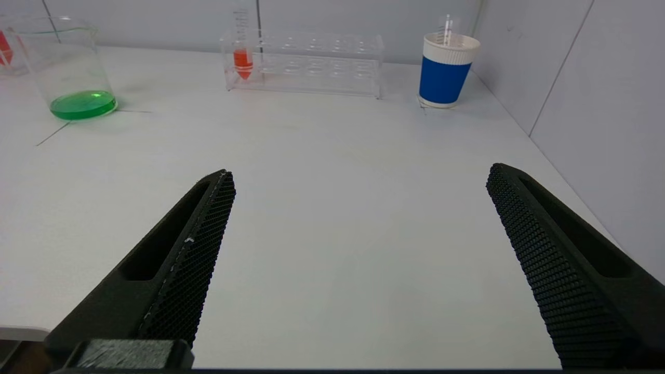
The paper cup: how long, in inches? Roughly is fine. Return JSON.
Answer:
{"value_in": 3}
